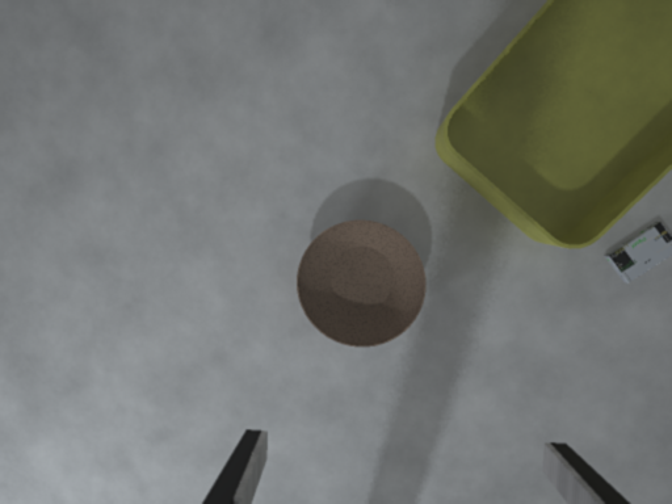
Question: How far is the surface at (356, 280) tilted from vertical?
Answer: Around 90°.

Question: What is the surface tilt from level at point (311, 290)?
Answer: Around 52°.

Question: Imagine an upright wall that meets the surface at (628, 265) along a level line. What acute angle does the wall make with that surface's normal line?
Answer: Around 0°.

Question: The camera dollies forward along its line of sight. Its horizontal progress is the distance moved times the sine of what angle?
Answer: Around 9°.

